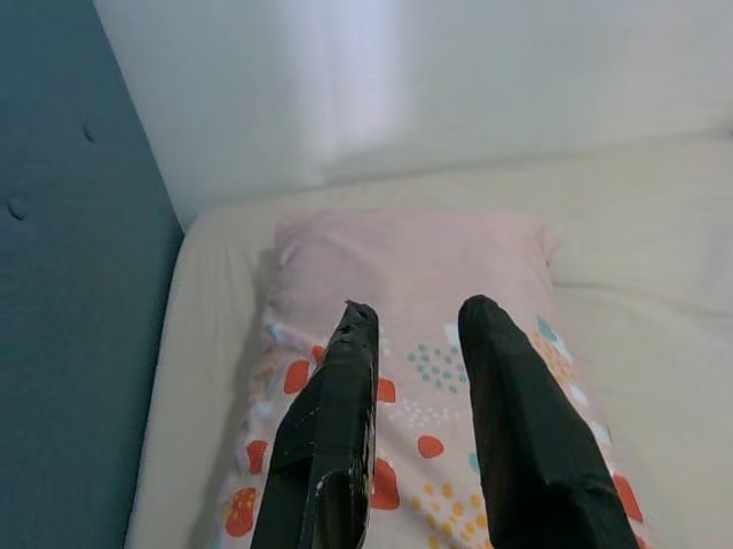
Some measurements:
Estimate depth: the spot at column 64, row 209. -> From the viewpoint of this photo, the spot at column 64, row 209 is 19.8 inches away.
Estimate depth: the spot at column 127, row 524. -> From the viewpoint of this photo, the spot at column 127, row 524 is 19.8 inches away.
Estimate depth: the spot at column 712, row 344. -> From the viewpoint of this photo, the spot at column 712, row 344 is 24.1 inches away.
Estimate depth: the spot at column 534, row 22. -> From the viewpoint of this photo, the spot at column 534, row 22 is 34.5 inches away.
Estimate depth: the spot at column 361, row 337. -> From the viewpoint of this photo, the spot at column 361, row 337 is 3.6 inches away.
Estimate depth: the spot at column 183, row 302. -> From the viewpoint of this photo, the spot at column 183, row 302 is 29.6 inches away.
